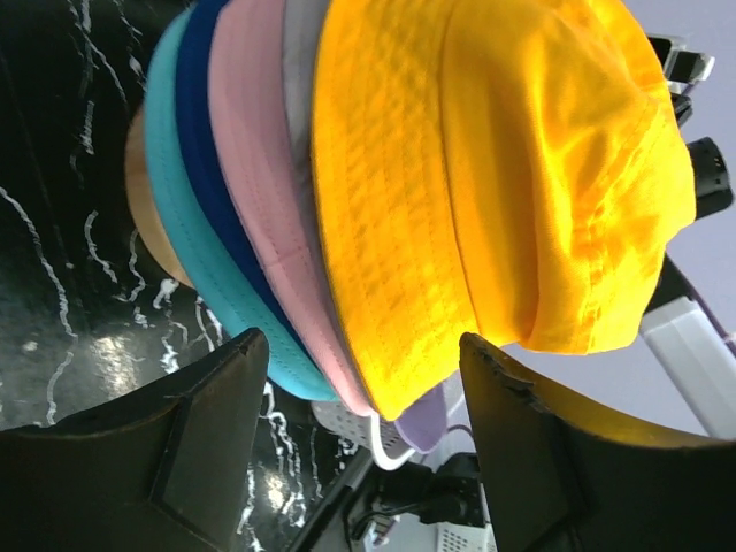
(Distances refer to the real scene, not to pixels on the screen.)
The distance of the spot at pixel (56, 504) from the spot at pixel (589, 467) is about 7cm.
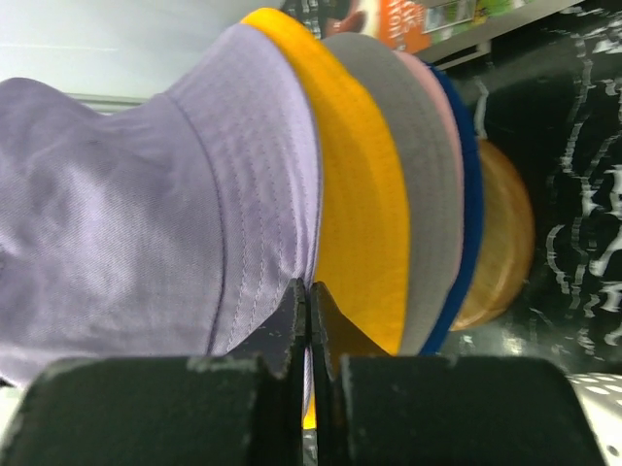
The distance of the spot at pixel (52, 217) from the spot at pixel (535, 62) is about 27cm.
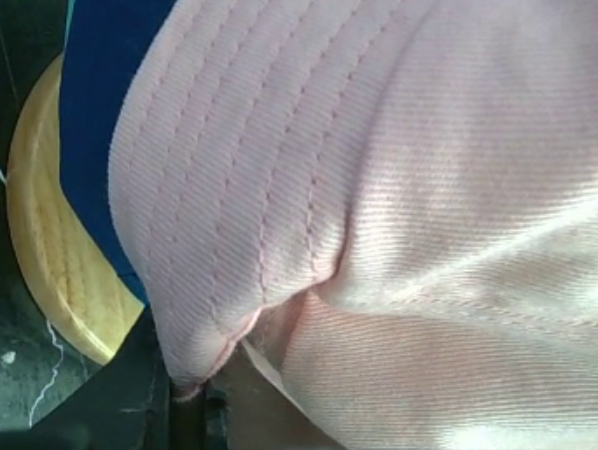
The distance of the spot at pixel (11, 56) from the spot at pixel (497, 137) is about 21cm.
